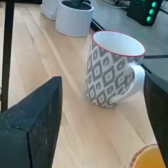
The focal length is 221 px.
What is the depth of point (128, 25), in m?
3.010
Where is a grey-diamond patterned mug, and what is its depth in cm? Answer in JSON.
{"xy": [114, 75], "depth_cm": 33.4}
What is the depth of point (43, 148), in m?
0.074
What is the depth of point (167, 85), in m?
0.088
